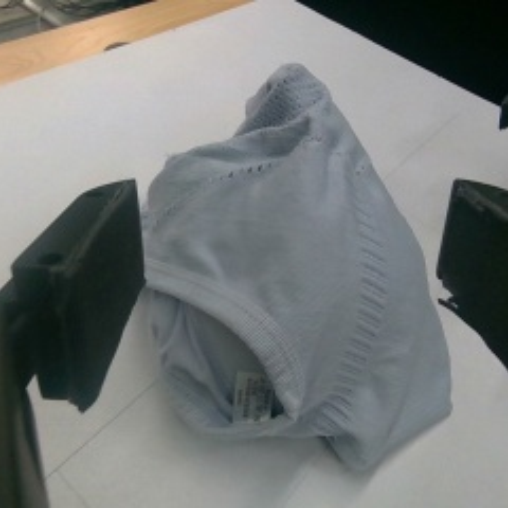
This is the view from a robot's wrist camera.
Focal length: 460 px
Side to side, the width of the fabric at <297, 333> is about 141 millimeters.
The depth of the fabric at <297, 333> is 186 millimeters.
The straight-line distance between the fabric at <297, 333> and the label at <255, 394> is 46 millimeters.
